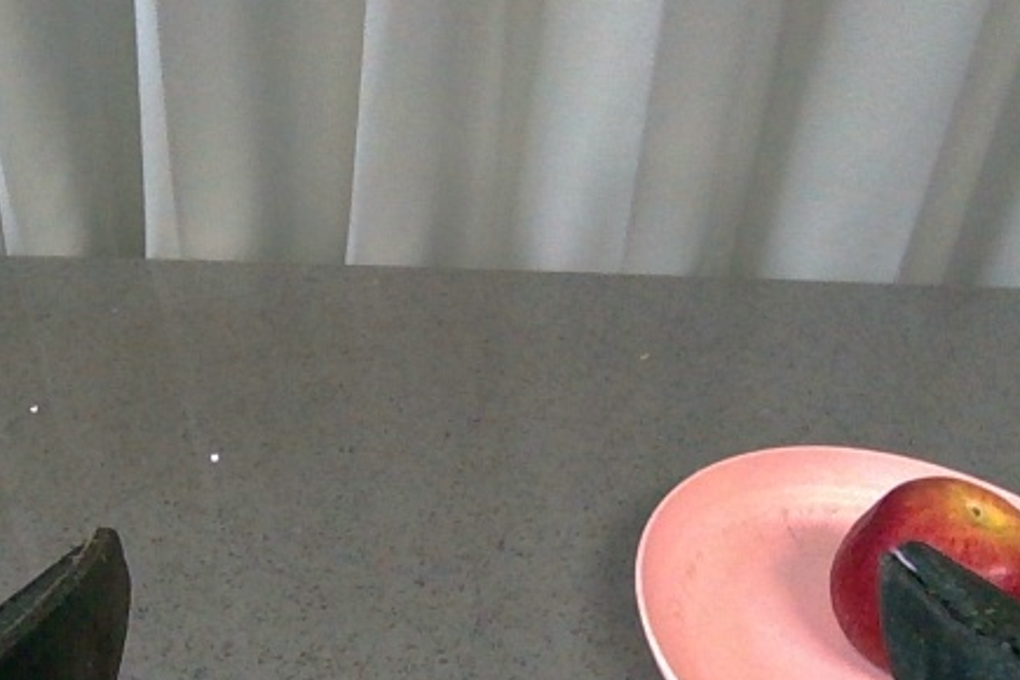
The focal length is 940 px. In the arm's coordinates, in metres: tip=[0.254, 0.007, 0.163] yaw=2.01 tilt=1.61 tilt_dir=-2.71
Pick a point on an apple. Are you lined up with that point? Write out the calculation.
Apple: at (964, 521)
Where the gripper would land if it went straight down: below the picture
Offset right in the picture ≈ 0.210 m
Offset up in the picture ≈ 0.209 m
Picture right, in the arm's axes = (cos(yaw), sin(yaw)) = (cos(2.01), sin(2.01)) = (-0.425, 0.905)
Picture up, in the arm's axes = (-sin(yaw), cos(yaw)) = (-0.905, -0.425)
Move = offset right × picture right + offset up × picture up = 0.210 × (-0.425, 0.905) + 0.209 × (-0.905, -0.425) = (-0.278, 0.101) m
New position = tip + move = (0.254, 0.007) + (-0.278, 0.101) = (-0.024, 0.108) m
Distance to move = √((-0.278)² + 0.101²) = 0.296 m
Lined up (within 0.02 m)? 0.296 ≥ 0.02, so no
